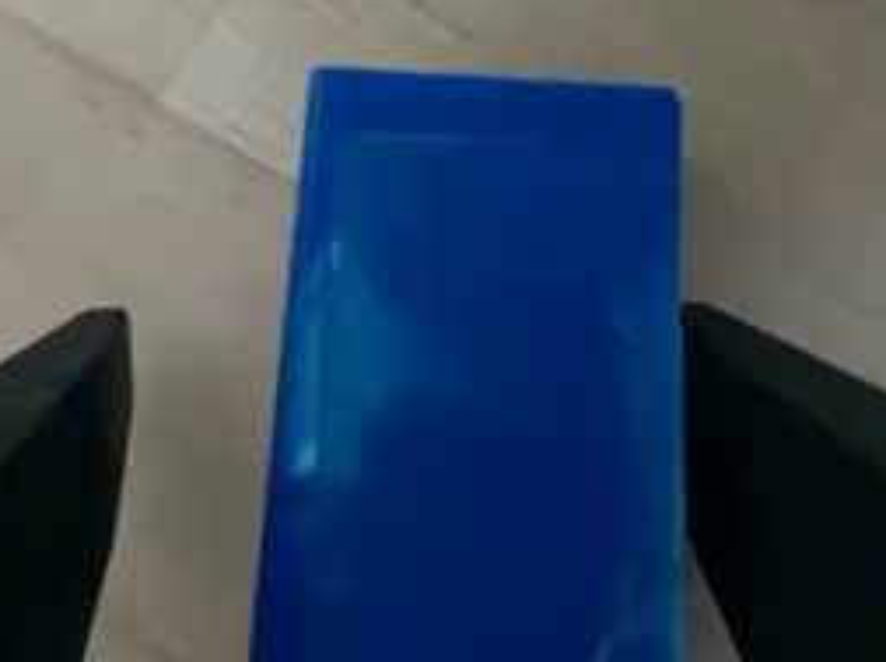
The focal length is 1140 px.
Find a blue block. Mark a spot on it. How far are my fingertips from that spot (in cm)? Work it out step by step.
Where the fingertips would meet: pixel (410, 358), depth ≈ 10.9 cm
Blue block: pixel (471, 611), depth ≈ 9.0 cm
Ahead = object depth - fingertip depth = 9.0 - 10.9 = -1.9 cm
Right of the fingertips ≈ 0.3 cm
Down from the fingertips ≈ 1.7 cm
Total distance = sqrt(ahead^2 + right^2 + down^2) = sqrt((-1.9)^2 + 0.3^2 + 1.7^2) = 2.6 cm
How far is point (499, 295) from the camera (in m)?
0.10
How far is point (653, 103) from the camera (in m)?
0.10
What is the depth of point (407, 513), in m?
0.09
